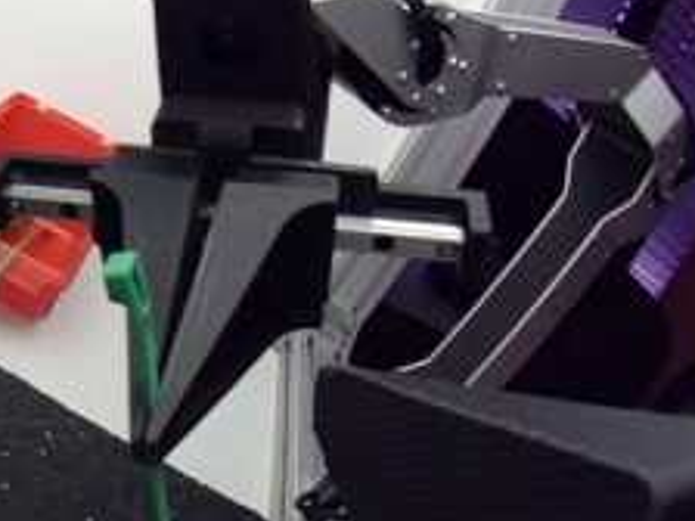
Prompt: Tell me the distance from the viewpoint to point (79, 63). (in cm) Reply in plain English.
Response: Looking through the camera, point (79, 63) is about 77.4cm away.

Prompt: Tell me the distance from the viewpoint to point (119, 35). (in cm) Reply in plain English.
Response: Looking through the camera, point (119, 35) is about 76.7cm away.

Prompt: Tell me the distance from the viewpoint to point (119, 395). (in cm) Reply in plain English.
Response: Looking through the camera, point (119, 395) is about 57.0cm away.

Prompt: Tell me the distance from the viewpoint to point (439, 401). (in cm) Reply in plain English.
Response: Looking through the camera, point (439, 401) is about 7.1cm away.

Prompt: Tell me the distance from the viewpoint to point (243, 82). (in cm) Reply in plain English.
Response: Looking through the camera, point (243, 82) is about 20.8cm away.

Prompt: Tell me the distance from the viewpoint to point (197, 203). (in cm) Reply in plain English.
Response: Looking through the camera, point (197, 203) is about 19.5cm away.

